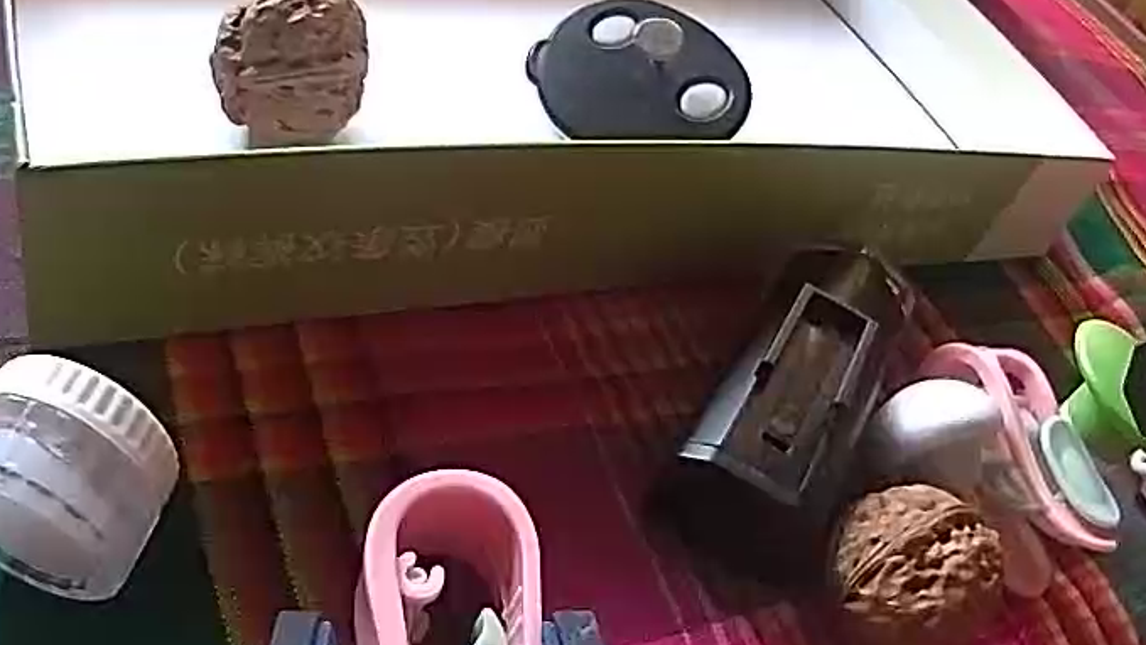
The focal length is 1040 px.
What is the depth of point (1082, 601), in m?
0.165
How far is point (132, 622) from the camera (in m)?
0.127
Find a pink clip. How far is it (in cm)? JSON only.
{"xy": [453, 639], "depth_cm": 13.0}
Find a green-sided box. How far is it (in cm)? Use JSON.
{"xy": [537, 233], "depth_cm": 16.4}
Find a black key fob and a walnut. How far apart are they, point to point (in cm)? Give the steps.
Black key fob: at (642, 68), depth ≈ 20.4 cm
Walnut: at (287, 65), depth ≈ 17.1 cm
Offset across the image ≈ 6.8 cm
Depth offset = 20.4 - 17.1 = 3.3 cm
Straight-line distance = sqrt(offset across the image^2 + depth offset^2) = sqrt(6.8^2 + 3.3^2) = 7.6 cm
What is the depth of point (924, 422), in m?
0.157
